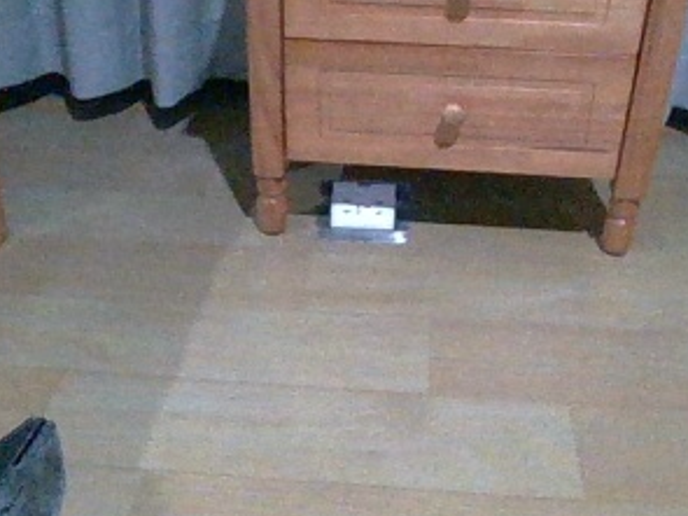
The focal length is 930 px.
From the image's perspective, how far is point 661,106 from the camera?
96.2 centimetres

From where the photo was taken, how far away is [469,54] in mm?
964

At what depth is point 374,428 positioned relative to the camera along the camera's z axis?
0.854 meters

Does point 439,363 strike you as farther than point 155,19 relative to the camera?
No

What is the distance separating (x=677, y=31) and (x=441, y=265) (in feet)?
1.180

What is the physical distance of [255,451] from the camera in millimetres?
825

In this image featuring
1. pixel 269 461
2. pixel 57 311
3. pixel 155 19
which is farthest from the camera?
pixel 155 19

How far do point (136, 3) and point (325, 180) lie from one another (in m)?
0.361

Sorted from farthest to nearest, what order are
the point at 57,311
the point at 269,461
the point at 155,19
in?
1. the point at 155,19
2. the point at 57,311
3. the point at 269,461

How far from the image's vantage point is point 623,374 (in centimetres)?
92.7

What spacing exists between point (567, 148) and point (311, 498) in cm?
47.5

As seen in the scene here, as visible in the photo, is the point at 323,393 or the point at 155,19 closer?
the point at 323,393

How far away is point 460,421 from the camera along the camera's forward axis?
86.6cm

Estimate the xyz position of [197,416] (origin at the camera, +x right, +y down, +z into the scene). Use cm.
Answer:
(-13.6, 14.7, 86.3)

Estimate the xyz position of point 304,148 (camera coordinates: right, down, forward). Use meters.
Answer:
(-0.044, -0.122, 1.043)

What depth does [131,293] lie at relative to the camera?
1.034 meters

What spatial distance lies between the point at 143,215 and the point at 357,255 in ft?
0.936

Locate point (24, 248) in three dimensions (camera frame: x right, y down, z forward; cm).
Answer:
(-38.2, -1.1, 111.2)

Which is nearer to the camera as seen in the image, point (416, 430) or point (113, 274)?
point (416, 430)

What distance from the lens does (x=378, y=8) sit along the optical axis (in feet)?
3.115

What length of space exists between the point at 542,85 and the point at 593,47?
0.063 m

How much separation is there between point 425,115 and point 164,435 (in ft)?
1.421

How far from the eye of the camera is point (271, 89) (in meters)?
1.000
